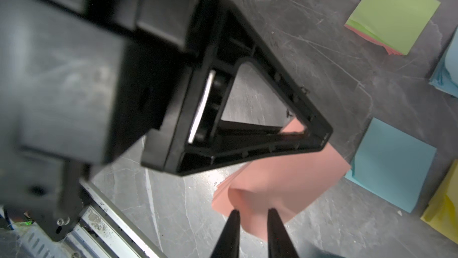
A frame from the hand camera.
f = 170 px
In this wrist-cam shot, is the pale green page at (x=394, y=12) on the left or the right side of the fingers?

right

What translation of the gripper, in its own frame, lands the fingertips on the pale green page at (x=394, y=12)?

0.168 m to the right, then 0.107 m up, then 0.170 m forward

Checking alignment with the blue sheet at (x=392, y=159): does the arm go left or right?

right

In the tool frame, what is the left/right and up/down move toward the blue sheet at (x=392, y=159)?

0.166 m to the right, then 0.036 m down

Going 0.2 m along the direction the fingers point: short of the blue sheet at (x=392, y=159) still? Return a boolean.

false

